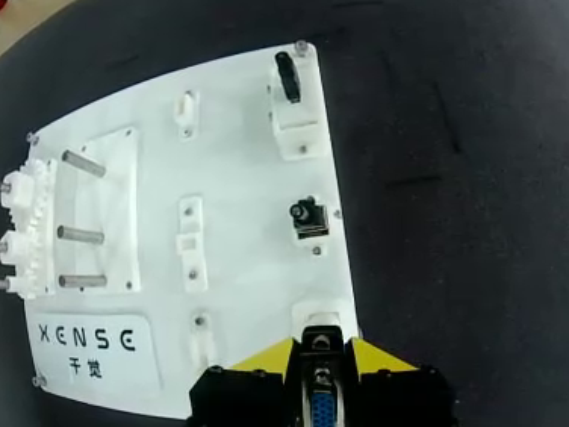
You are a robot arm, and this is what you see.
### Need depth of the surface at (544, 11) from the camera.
Maybe 19.2 centimetres.

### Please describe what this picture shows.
A gripper is positioned over a white board fitted with metal pegs, white mounts and small black parts, all resting on a dark surface.

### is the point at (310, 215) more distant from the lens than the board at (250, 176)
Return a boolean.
False

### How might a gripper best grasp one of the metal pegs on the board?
Gently, by its sides.

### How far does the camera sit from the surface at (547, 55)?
That's 18.6 centimetres.

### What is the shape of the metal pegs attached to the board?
The metal pegs are cylindrical.

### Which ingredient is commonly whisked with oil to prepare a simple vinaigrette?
Vinegar.

